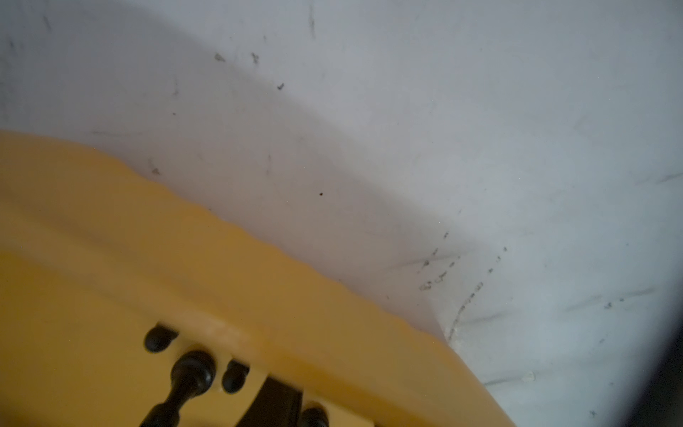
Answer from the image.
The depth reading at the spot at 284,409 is 6.2 centimetres.
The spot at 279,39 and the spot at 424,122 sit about 6.3 centimetres from each other.
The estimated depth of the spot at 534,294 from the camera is 11.3 centimetres.
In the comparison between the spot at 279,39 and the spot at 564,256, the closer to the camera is the spot at 279,39.
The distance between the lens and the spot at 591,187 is 10.5 centimetres.
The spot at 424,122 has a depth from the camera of 9.7 centimetres.
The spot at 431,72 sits 9.5 centimetres from the camera.
